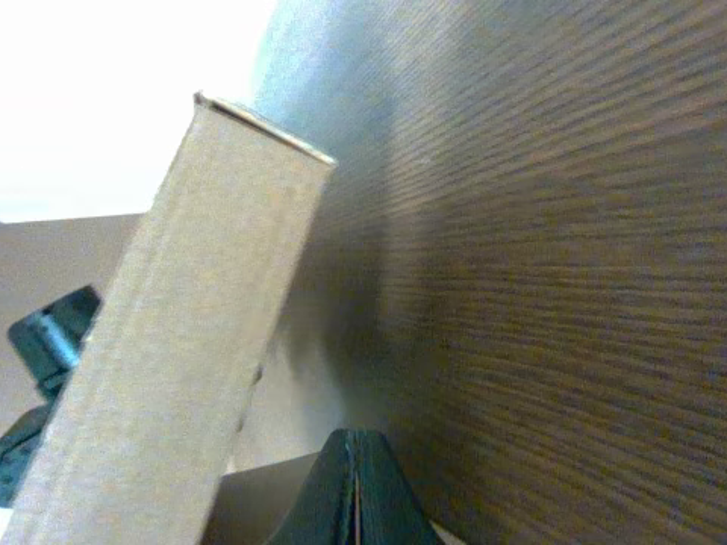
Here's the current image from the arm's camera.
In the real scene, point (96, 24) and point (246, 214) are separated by 10.7 inches, point to point.
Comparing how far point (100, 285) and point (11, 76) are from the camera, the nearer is point (11, 76).
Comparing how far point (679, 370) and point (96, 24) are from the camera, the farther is point (96, 24).
